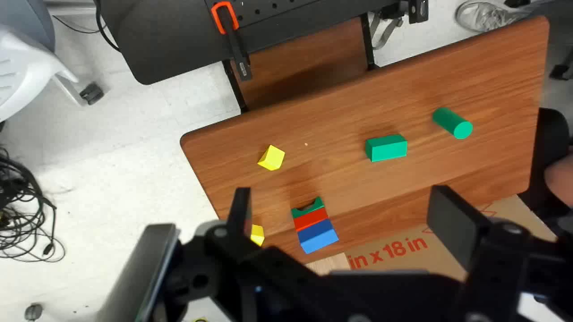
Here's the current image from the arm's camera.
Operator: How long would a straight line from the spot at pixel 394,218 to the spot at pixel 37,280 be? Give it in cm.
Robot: 180.9 centimetres
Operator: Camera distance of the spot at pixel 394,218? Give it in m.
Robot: 0.667 metres
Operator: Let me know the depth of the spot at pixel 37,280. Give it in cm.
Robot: 163.2 centimetres
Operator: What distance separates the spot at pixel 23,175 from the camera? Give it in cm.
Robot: 131.3 centimetres
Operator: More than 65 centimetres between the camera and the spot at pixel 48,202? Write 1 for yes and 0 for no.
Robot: 1
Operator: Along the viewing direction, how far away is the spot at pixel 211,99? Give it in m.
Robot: 1.283 metres
